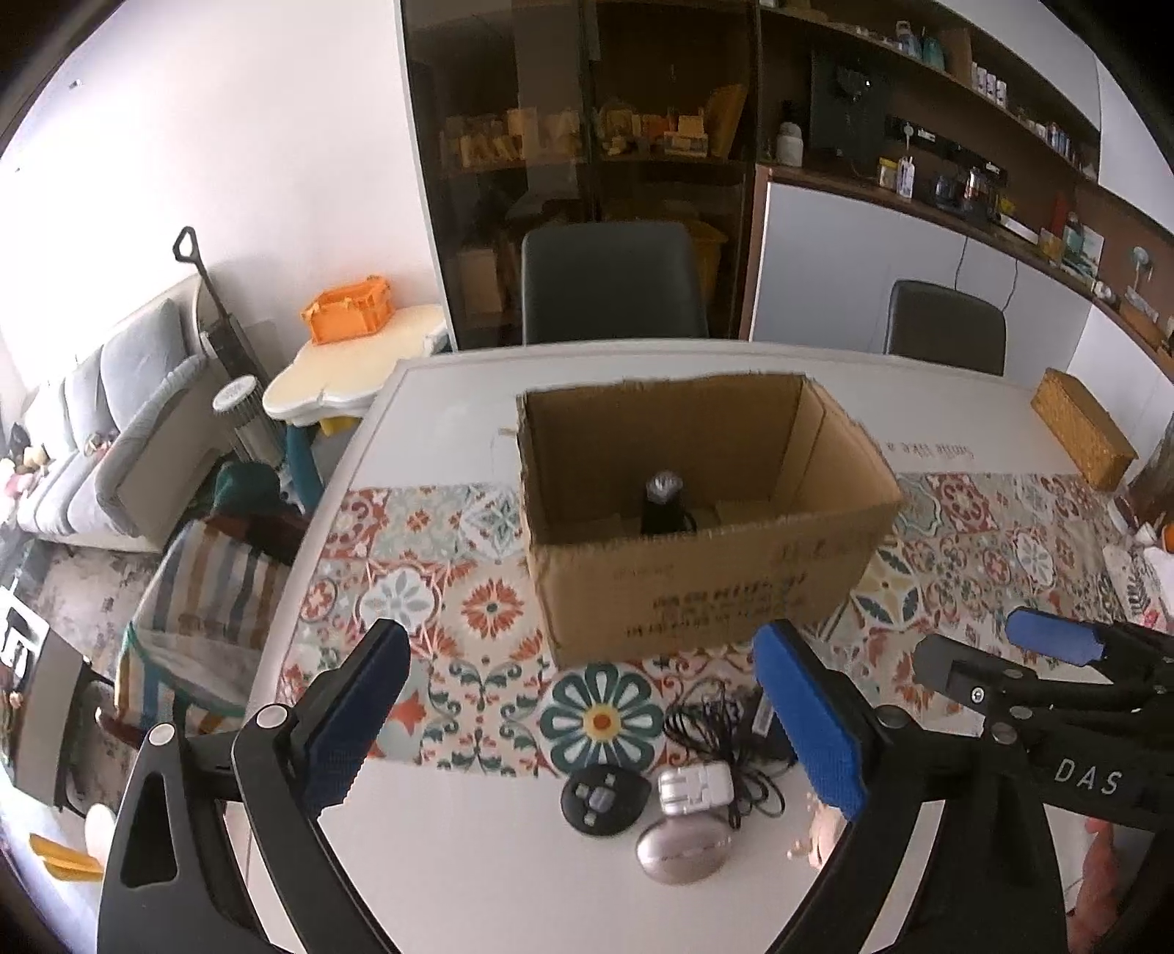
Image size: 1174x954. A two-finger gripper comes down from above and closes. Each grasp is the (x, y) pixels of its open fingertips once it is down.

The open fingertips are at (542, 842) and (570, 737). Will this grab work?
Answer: No

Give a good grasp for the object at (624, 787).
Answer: [[582, 858], [629, 746]]

